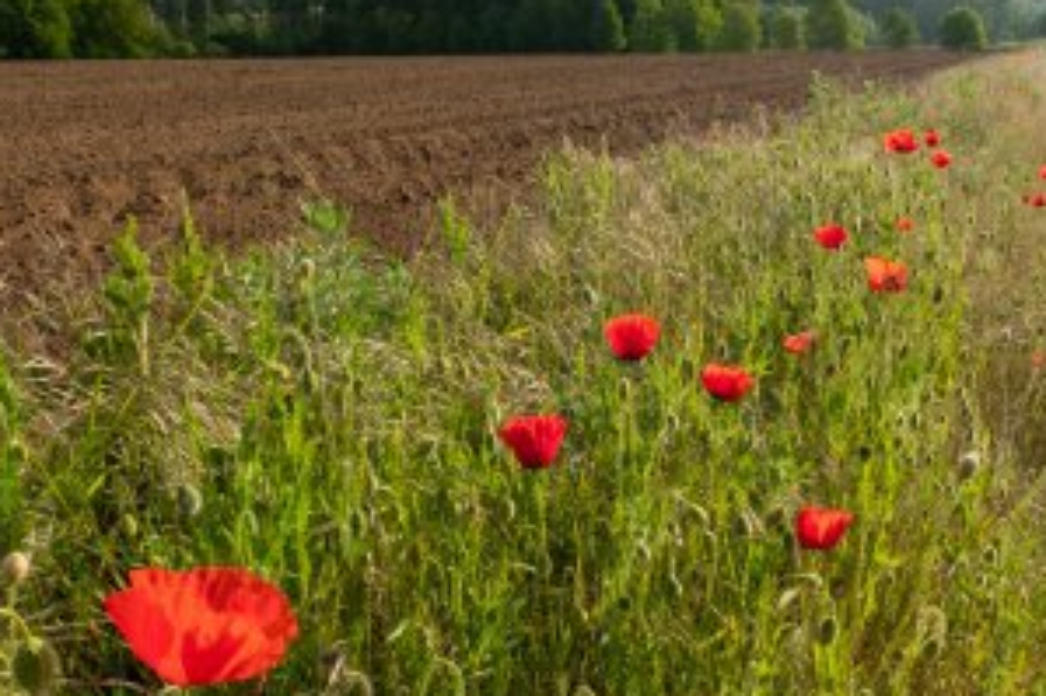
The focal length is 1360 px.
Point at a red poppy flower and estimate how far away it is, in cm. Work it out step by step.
Location: (204, 624)
Edges: (106, 610), (295, 634)
Apparent size = √((295 - 106)² + (634 - 610)²) = 191 px
Actual size ≈ 7.5 cm
Distance from the camera = focal length · actual size / apparent size = 1360 · 7.5 / 191 = 53.4 cm
